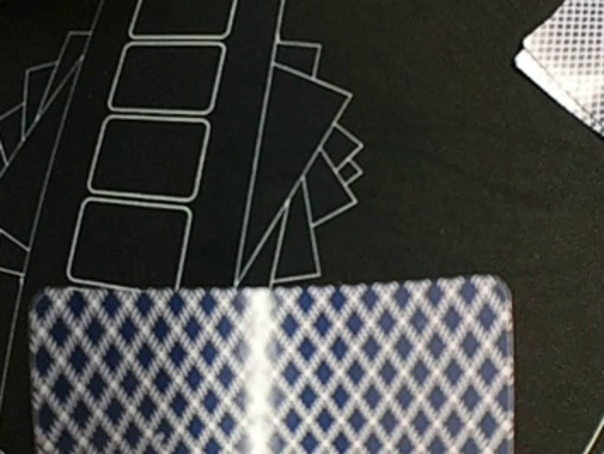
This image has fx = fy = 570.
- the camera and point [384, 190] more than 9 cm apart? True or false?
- true
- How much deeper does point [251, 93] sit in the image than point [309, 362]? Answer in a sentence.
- Subtracting the depth of point [309, 362] from that of point [251, 93] gives 15.2 cm.
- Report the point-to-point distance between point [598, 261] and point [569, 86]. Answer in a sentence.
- Point [598, 261] and point [569, 86] sit about 6.8 cm from each other.
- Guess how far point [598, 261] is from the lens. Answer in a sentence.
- Looking through the camera, point [598, 261] is about 18.3 cm away.
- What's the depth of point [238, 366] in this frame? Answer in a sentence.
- The z-distance from the camera to point [238, 366] is 6.4 cm.
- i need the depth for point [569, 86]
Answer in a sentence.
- The distance from the camera to point [569, 86] is 20.1 cm.
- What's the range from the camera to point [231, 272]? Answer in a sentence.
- From the lens, point [231, 272] is about 19.8 cm away.
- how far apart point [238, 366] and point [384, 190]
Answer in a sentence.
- From point [238, 366] to point [384, 190] it is 14.3 cm.
